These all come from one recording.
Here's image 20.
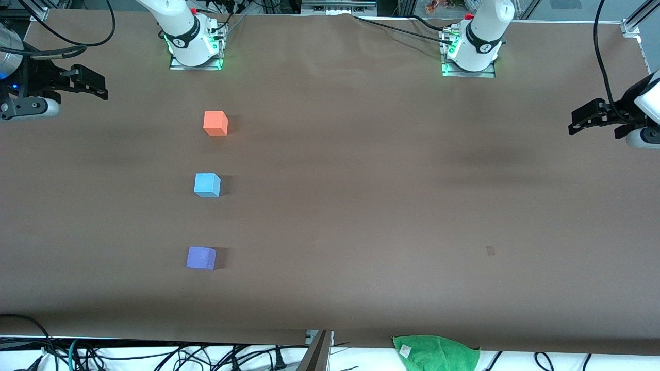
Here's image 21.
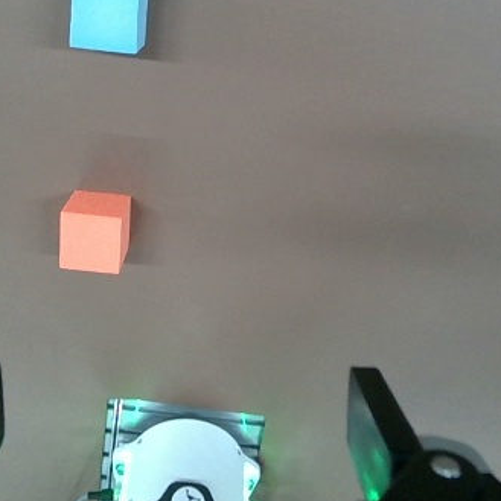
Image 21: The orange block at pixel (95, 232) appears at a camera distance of 58.1 centimeters.
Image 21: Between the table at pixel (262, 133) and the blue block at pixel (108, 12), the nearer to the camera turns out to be the blue block.
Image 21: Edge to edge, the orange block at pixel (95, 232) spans 6.9 centimeters.
